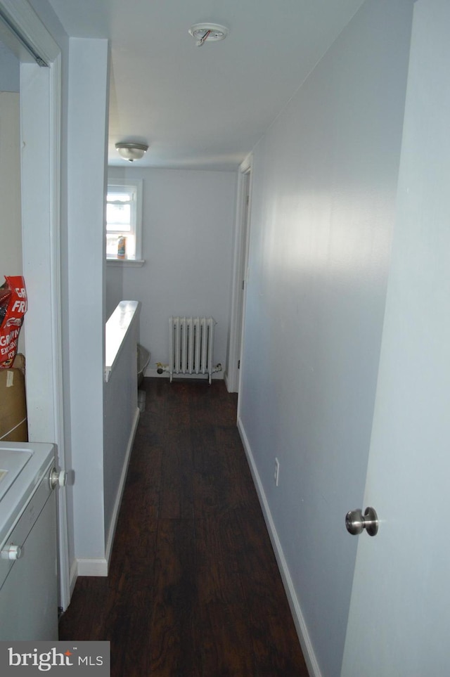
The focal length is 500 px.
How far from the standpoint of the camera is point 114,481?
2664 millimetres

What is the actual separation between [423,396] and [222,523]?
2.15 meters

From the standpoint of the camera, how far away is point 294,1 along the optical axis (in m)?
1.42

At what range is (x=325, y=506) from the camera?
1.69 meters

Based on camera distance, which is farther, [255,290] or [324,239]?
[255,290]

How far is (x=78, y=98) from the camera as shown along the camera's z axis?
1.83 metres

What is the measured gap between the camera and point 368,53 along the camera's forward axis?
141cm

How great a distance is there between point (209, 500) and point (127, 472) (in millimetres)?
606

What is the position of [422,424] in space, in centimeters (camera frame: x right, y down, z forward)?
(33, 14, 83)

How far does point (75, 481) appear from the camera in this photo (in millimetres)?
2160

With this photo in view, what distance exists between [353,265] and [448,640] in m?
0.99

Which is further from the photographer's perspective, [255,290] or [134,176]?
[134,176]

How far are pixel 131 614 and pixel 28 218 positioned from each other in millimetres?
1592

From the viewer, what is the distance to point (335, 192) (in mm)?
1678

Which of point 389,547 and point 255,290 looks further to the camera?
point 255,290

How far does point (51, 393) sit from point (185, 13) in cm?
132

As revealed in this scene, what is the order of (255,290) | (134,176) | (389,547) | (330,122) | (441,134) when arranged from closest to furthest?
(441,134)
(389,547)
(330,122)
(255,290)
(134,176)

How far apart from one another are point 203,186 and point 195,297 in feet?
3.71

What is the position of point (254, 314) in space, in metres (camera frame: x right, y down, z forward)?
(0.20, -0.16, 3.37)

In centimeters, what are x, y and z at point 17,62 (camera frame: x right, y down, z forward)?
(-78, -104, 188)

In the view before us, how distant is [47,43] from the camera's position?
58.4 inches

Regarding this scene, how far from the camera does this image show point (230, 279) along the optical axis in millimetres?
5176

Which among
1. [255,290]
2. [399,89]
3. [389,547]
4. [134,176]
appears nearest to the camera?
[389,547]
